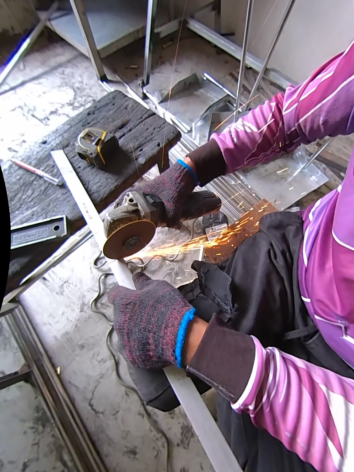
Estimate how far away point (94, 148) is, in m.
0.40
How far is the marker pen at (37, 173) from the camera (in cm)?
41.1
